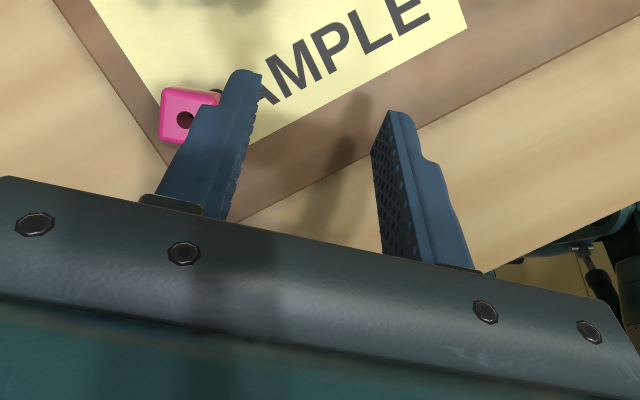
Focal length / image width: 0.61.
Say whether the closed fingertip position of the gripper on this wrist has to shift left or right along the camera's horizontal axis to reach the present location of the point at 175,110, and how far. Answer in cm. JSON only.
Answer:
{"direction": "left", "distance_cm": 6.3}

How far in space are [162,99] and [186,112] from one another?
0.066 ft

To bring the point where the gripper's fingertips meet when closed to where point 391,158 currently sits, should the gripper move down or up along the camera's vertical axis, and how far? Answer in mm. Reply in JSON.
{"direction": "down", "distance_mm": 18}

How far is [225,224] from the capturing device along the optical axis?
0.066 meters

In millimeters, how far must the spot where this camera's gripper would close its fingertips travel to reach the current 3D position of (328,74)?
54

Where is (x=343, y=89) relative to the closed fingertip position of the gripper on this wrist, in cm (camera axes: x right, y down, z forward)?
(1.2, -2.3, 4.8)

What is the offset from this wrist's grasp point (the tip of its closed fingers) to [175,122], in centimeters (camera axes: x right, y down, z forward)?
(-6.3, -0.2, 2.5)

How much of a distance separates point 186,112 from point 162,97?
0.020 metres

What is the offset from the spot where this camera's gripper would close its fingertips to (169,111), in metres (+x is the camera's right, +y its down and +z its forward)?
(-0.065, -0.007, 0.023)

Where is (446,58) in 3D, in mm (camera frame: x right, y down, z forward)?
(63, -70, 196)

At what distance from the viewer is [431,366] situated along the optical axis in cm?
5.9

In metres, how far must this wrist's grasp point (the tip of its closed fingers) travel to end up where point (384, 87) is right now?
0.064

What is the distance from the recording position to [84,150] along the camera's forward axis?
0.678 feet

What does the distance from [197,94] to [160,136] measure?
0.025m

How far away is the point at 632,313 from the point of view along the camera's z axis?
0.586 meters

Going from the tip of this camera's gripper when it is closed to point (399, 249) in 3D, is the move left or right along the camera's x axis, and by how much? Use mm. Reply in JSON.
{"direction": "right", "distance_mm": 21}

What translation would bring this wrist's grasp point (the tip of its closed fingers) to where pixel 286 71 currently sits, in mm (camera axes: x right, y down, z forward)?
(-16, -30, 43)

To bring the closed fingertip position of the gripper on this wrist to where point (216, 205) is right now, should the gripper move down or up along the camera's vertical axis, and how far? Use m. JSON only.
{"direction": "down", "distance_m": 0.033}

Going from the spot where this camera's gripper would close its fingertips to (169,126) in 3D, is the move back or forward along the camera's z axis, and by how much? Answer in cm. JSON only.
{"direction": "forward", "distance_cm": 2.5}

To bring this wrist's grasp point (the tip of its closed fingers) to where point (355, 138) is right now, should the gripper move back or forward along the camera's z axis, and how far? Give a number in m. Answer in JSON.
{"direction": "forward", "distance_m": 0.057}
